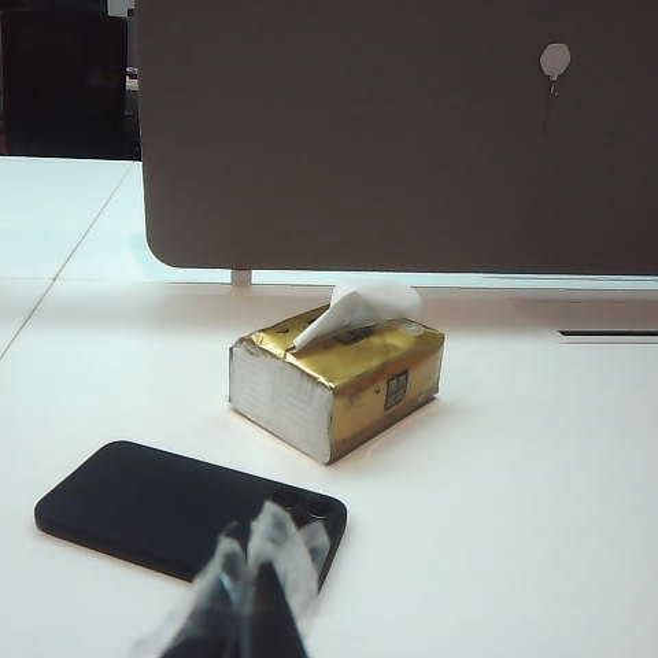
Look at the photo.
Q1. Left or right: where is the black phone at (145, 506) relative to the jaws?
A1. left

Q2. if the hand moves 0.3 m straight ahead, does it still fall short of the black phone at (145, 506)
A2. No

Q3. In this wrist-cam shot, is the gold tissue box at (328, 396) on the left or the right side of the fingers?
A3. right

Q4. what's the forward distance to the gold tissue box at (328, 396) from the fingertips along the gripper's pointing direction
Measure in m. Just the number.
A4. 0.256

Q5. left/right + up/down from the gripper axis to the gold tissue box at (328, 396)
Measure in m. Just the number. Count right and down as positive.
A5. (0.020, 0.146)

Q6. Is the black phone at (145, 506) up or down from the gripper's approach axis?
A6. down

